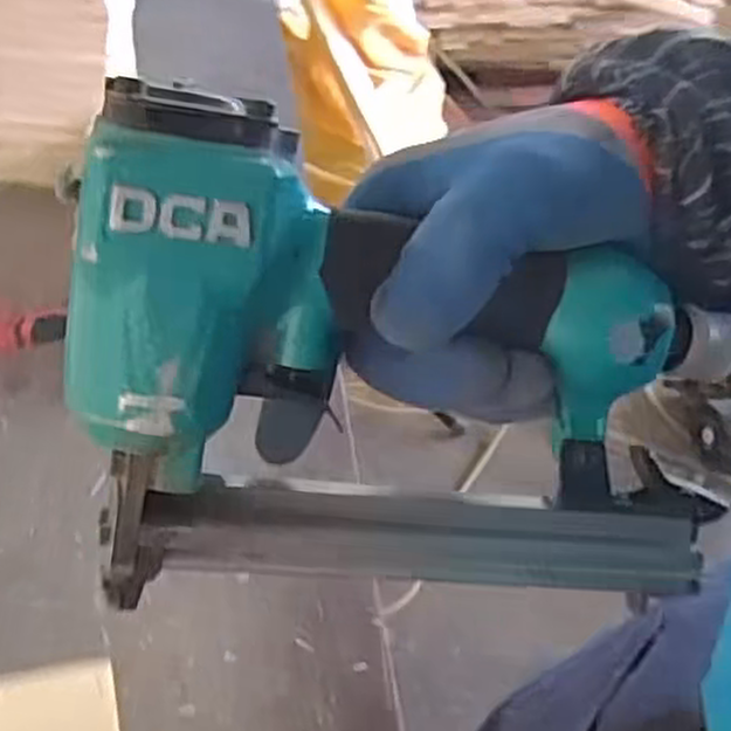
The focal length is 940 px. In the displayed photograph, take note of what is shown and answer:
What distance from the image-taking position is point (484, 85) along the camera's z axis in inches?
102.58

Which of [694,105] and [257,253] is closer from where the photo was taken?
[257,253]

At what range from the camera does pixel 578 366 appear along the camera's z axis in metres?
0.315

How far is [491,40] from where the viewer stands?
8.335ft

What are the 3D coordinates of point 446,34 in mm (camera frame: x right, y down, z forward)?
(212, -886, 2516)

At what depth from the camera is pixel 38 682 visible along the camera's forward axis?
1.113 ft

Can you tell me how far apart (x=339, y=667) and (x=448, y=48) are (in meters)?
2.205

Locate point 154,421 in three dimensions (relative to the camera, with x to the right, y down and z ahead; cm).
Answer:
(-6.2, 1.6, 26.9)

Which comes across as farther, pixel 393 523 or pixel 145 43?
pixel 145 43

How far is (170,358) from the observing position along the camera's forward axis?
264 millimetres

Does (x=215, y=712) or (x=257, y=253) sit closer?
(x=257, y=253)

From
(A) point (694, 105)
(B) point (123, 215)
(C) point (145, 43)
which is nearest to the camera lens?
(B) point (123, 215)

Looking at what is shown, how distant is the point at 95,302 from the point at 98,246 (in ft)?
0.059

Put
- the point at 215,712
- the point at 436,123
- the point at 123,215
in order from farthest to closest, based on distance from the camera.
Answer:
the point at 436,123, the point at 215,712, the point at 123,215

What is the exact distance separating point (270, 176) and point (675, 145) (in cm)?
13.5

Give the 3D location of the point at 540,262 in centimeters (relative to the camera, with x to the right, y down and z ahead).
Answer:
(5.6, -3.3, 30.6)

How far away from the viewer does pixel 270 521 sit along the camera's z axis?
0.305 m

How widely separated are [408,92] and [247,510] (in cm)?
165.0

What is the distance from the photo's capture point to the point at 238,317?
27.2cm

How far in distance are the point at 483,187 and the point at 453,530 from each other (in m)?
0.120

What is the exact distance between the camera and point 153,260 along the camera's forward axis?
0.833 feet

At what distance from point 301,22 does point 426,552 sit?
5.432ft

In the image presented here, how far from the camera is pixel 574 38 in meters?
2.606
